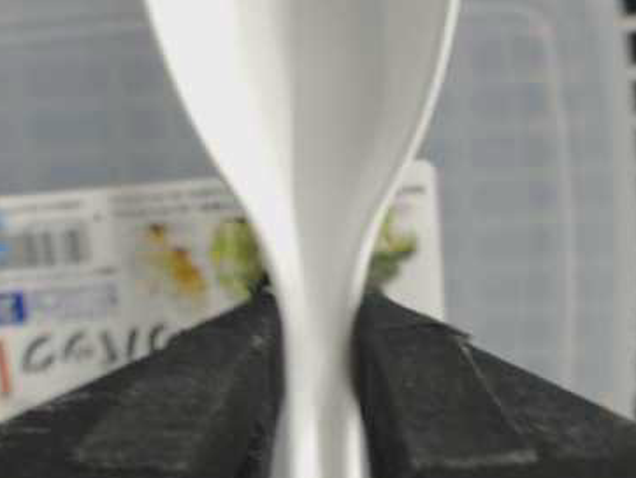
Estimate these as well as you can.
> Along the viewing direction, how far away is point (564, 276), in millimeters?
268 millimeters
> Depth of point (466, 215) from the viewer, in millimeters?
265 millimeters
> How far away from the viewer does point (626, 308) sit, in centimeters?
27.0 centimeters
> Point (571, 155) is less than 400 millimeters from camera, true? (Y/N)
Y
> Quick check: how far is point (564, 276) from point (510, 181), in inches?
1.1 inches
